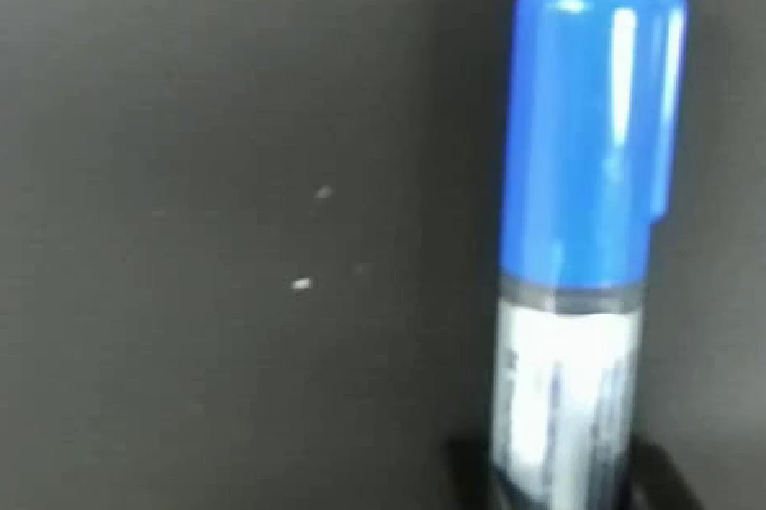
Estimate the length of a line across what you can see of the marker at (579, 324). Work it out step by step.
Actual size ≈ 1.7 cm
Endpoints: (500, 317), (638, 330)
Apparent size = √((638 - 500)² + (330 - 317)²) = 139 px
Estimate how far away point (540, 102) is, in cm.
13.9
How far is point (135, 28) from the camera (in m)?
0.15
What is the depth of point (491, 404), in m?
0.17
